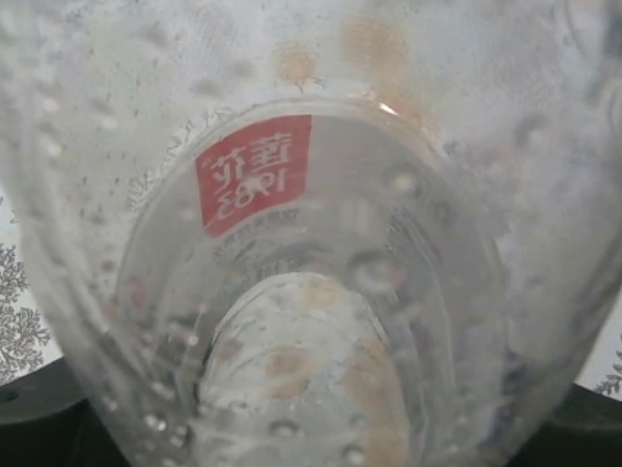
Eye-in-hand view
How far away does pixel [177, 56] sit from the point where this was shot? A rough figure will do.
0.26 m
How far away does pixel [376, 49] sit from the point where this was shot? A rough figure will do.
0.26 m
How far away does pixel [88, 103] sit from the point where this was shot? A rough figure will do.
0.26 m
How far away does pixel [41, 191] sit from the point where this was shot? A rough figure will do.
0.25 m
